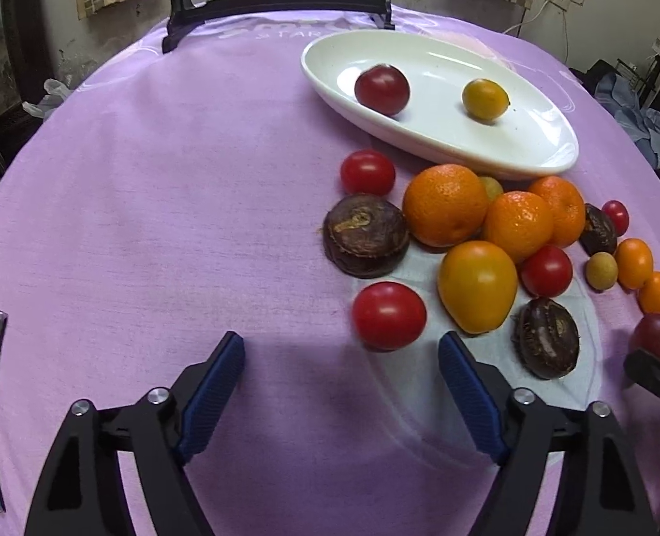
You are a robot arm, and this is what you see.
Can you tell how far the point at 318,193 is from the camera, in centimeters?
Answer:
about 16.8 centimeters
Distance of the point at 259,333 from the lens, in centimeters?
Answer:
about 12.7 centimeters
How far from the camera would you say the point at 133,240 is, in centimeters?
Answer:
about 14.7 centimeters
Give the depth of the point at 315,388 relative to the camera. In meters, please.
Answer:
about 0.116 meters
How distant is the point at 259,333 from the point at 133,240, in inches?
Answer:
about 3.8 inches
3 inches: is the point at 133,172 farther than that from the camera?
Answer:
yep
